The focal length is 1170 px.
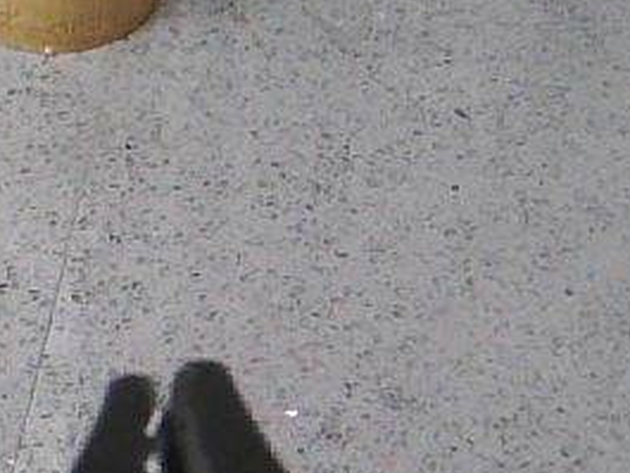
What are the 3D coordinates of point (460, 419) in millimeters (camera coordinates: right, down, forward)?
(40, 51, 344)

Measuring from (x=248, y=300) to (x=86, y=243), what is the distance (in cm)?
5.2

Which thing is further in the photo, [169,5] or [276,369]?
[169,5]

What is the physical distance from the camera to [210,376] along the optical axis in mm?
114

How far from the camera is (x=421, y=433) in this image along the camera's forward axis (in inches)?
13.34

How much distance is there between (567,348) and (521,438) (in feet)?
0.12

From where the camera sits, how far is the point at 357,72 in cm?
41.8

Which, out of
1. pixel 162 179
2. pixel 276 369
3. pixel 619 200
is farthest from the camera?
pixel 619 200

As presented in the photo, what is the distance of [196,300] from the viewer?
350mm

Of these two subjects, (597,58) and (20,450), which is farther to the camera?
(597,58)

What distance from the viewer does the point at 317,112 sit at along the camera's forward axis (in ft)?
1.32

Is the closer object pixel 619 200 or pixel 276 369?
pixel 276 369

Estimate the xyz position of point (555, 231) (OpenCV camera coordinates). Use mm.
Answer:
(76, -2, 390)

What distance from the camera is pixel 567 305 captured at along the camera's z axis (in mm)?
374

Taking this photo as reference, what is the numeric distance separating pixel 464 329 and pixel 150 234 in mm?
98

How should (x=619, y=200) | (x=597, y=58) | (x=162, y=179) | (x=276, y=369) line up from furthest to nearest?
(x=597, y=58)
(x=619, y=200)
(x=162, y=179)
(x=276, y=369)

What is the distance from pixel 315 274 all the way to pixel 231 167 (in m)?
0.05

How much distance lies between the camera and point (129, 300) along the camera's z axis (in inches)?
13.60

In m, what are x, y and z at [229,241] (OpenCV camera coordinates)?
(-0.026, 0.002, 0.365)

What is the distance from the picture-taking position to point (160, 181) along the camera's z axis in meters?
0.37

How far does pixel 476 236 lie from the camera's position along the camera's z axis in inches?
15.11

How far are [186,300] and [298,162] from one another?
6.7 cm

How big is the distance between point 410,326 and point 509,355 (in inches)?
1.17
